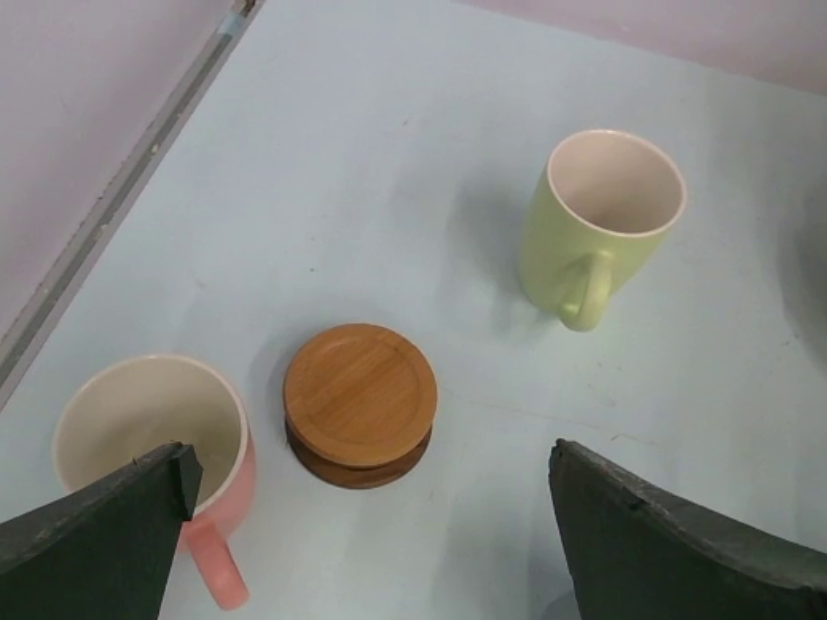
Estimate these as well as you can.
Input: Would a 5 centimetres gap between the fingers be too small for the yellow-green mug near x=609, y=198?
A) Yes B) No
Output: A)
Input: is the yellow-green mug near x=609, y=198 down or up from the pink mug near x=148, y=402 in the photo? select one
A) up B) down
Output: A)
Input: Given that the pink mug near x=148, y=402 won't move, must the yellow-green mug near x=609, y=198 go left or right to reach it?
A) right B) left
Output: B)
